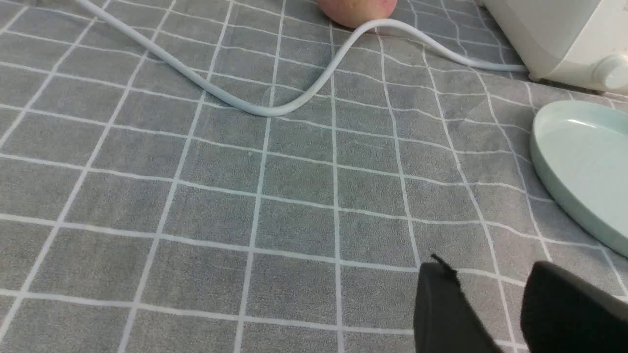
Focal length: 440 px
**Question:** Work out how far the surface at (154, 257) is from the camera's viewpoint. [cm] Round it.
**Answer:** 21 cm

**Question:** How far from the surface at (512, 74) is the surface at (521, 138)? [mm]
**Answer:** 111 mm

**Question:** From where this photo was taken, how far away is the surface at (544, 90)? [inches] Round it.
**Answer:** 17 in

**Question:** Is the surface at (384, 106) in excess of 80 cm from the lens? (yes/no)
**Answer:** No

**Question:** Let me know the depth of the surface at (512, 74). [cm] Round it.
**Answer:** 44 cm

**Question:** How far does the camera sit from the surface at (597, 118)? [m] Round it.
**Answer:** 0.40 m

